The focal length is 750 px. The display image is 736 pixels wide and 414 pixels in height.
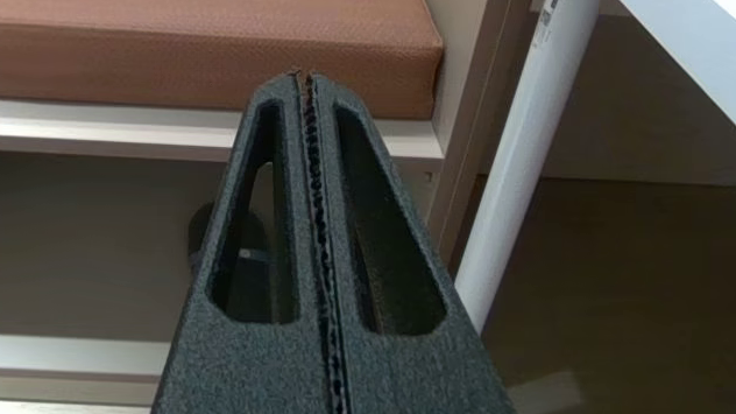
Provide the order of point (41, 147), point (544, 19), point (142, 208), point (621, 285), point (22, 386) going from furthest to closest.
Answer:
1. point (621, 285)
2. point (142, 208)
3. point (22, 386)
4. point (41, 147)
5. point (544, 19)

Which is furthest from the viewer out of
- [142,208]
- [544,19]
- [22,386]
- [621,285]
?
[621,285]

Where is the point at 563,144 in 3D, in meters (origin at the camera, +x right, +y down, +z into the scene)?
(0.344, -0.118, 1.443)

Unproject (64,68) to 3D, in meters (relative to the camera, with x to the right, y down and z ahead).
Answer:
(-0.289, -0.131, 0.675)

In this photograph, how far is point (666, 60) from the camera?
4.431 feet

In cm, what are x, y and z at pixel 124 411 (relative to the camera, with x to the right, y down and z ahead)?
(-30.9, 25.9, 94.0)

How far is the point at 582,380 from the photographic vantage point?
1147mm

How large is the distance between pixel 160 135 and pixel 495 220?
12.46 inches

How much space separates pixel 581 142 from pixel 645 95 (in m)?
0.134

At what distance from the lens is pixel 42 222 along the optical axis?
1059 mm

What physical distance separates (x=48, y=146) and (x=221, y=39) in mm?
193

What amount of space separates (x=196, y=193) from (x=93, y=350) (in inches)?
12.78

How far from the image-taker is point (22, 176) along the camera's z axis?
1116 mm

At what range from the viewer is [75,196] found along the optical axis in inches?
43.57

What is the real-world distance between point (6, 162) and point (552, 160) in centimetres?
96.8

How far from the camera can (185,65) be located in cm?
69.6

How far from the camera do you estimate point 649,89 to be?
1390 mm

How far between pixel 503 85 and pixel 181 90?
0.984ft

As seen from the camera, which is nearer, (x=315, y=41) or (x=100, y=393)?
(x=315, y=41)

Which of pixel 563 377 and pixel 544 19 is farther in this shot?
pixel 563 377

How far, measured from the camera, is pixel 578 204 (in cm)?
140.9

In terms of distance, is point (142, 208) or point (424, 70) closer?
point (424, 70)

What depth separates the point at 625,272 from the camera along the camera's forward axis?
131.9 centimetres
